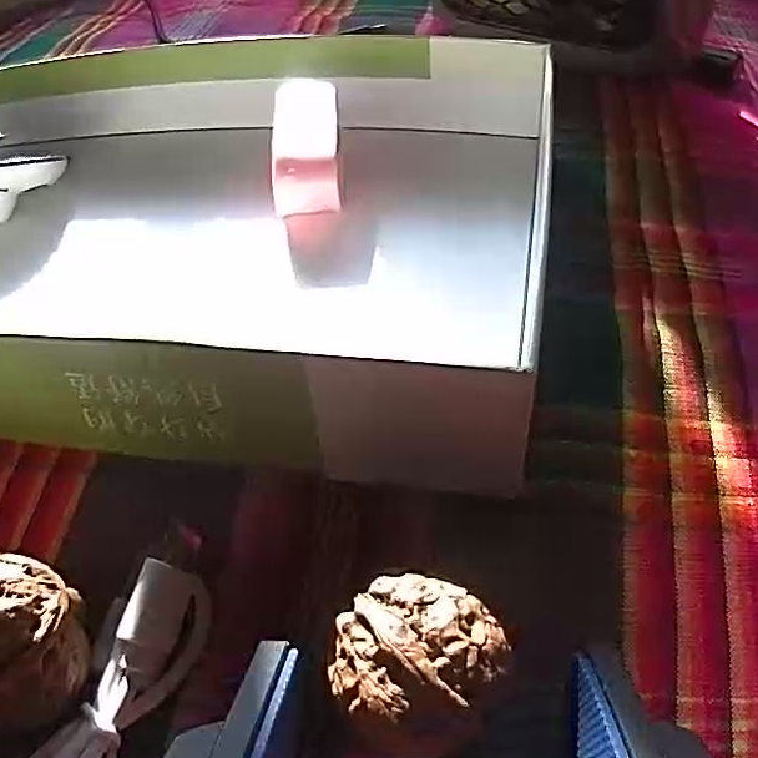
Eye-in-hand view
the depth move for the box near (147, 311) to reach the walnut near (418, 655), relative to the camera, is closer
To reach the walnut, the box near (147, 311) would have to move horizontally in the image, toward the right.
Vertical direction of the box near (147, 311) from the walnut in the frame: up
